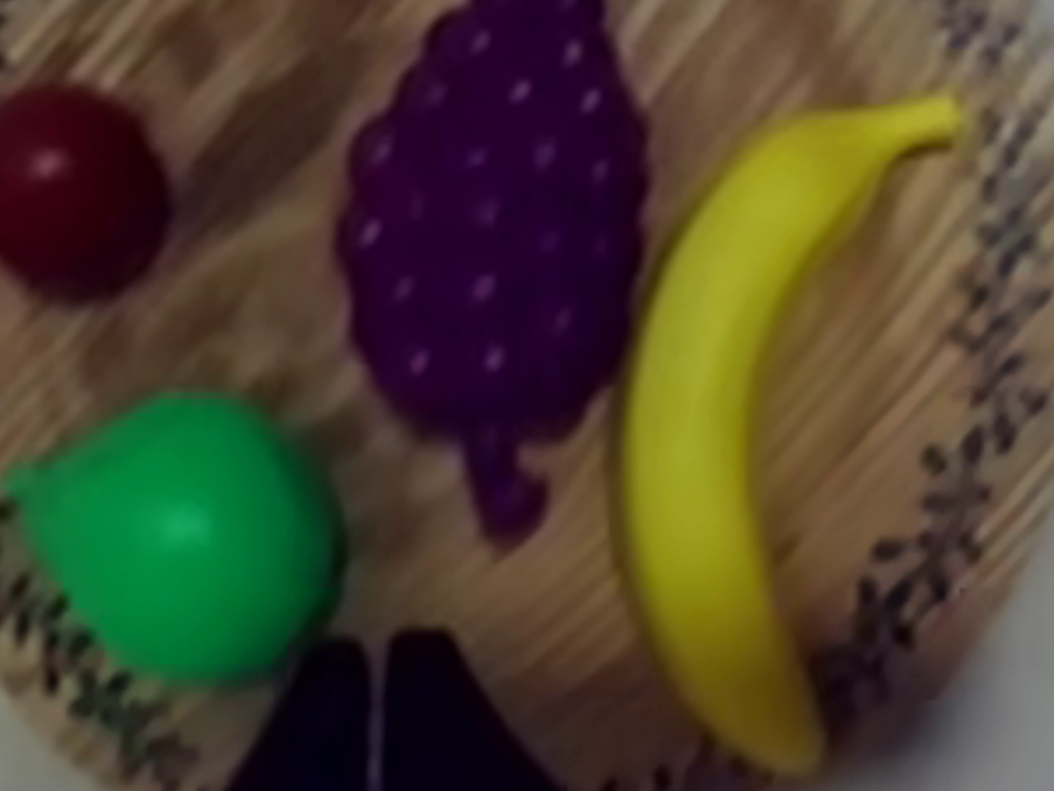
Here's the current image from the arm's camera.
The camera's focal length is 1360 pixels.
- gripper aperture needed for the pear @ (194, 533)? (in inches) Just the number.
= 3
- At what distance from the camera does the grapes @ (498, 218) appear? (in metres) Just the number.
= 0.28
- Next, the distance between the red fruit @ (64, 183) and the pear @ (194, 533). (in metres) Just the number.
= 0.09
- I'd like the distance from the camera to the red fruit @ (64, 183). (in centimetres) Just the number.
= 32
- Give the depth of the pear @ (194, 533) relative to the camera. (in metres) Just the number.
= 0.30
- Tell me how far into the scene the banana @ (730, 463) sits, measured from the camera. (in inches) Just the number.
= 11
